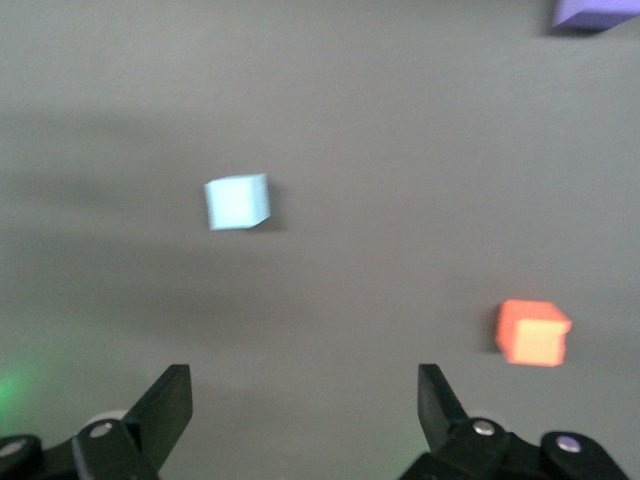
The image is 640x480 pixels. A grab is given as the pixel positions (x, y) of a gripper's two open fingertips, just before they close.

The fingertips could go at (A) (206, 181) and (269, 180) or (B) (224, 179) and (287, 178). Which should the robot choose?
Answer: A

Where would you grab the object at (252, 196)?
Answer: [[219, 175], [259, 228]]

